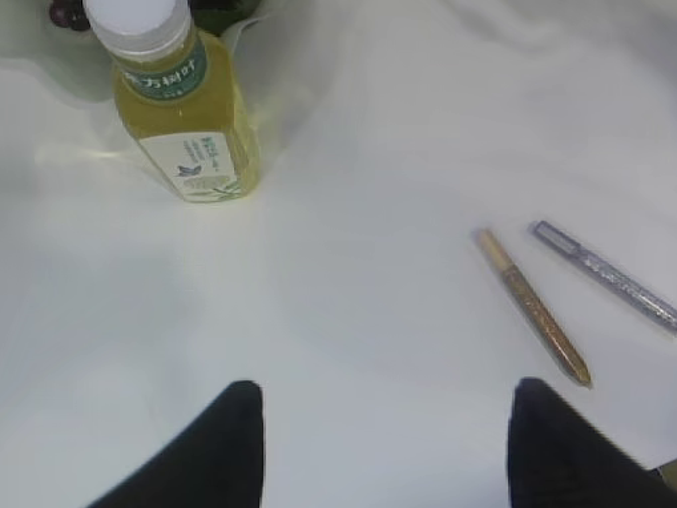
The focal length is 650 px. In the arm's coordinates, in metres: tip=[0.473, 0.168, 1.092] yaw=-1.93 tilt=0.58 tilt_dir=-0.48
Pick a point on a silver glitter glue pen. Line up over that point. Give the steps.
Silver glitter glue pen: at (595, 266)
Spot straight below the gripper: (342, 398)
Error right in the image ≈ 0.177 m
Error up in the image ≈ 0.092 m
Image right, in the arm's axes = (cos(yaw), sin(yaw)) = (cos(-1.93), sin(-1.93)) = (-0.352, -0.936)
Image up, in the arm's axes = (-sin(yaw), cos(yaw)) = (0.936, -0.352)
Move = error right * image right + error up * image up = 0.177 * (-0.352, -0.936) + 0.092 * (0.936, -0.352) = (0.024, -0.198) m
Goal = tip + move = (0.473, 0.168) + (0.024, -0.198) = (0.497, -0.030) m
Length of the move = sqrt(0.024^2 + (-0.198)^2) = 0.199 m
Lined up to begin with (within 0.02 m)? 0.199 >= 0.02, so no
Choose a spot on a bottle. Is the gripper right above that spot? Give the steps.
Bottle: at (178, 97)
Spot straight below the gripper: (342, 398)
Error right in the image ≈ -0.085 m
Error up in the image ≈ 0.143 m
Image right, in the arm's axes = (cos(yaw), sin(yaw)) = (cos(-1.93), sin(-1.93)) = (-0.352, -0.936)
Image up, in the arm's axes = (-sin(yaw), cos(yaw)) = (0.936, -0.352)
Move = error right * image right + error up * image up = -0.085 * (-0.352, -0.936) + 0.143 * (0.936, -0.352) = (0.164, 0.029) m
Goal = tip + move = (0.473, 0.168) + (0.164, 0.029) = (0.637, 0.197) m
Length of the move = sqrt(0.164^2 + 0.029^2) = 0.167 m
Lined up (within 0.02 m)? 0.167 >= 0.02, so no
